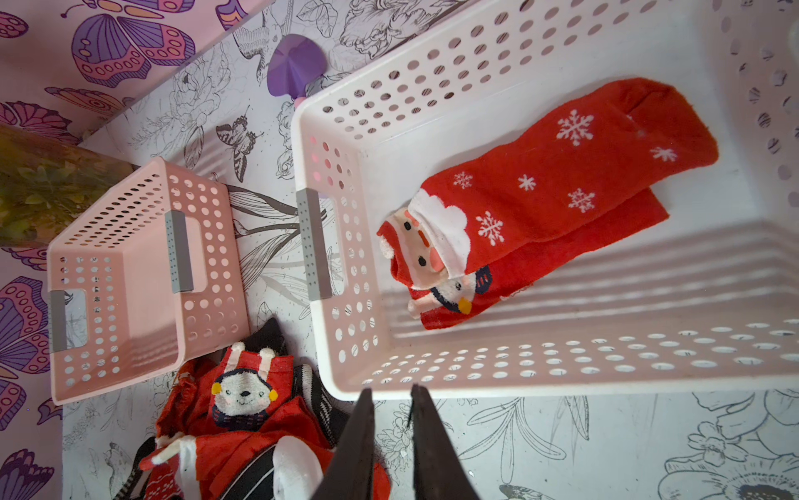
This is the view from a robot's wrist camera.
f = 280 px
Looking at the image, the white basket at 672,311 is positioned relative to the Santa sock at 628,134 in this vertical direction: down.
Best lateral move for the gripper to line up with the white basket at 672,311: right.
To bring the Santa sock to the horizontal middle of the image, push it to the left.
